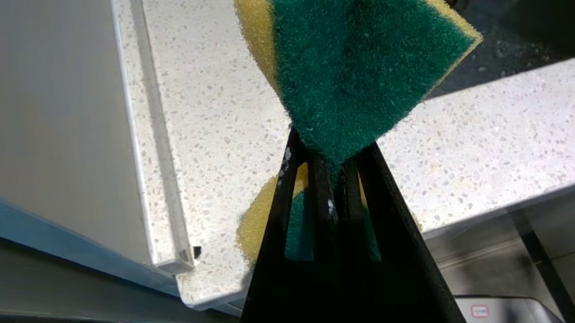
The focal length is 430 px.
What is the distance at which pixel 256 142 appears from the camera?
0.338 metres

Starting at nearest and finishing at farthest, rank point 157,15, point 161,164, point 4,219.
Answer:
point 4,219 < point 161,164 < point 157,15

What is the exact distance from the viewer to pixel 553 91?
0.343 m

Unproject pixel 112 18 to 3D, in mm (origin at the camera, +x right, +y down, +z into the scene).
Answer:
(-136, -112, 329)

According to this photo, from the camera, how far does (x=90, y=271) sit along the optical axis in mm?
238

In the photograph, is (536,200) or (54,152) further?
(536,200)

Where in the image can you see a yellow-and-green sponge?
[356,49]

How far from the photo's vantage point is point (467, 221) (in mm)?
311

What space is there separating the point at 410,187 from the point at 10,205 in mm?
254

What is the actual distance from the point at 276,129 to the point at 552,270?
966mm

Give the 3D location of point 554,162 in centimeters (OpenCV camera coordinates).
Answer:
(20.3, 0.1, 32.0)

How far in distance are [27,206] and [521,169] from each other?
0.317 m

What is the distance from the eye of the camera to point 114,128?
0.260 metres

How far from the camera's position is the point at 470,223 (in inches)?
12.37

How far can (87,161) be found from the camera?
0.205 meters

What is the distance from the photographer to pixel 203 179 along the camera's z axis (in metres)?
0.328

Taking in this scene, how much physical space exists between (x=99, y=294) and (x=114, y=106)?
11.5cm
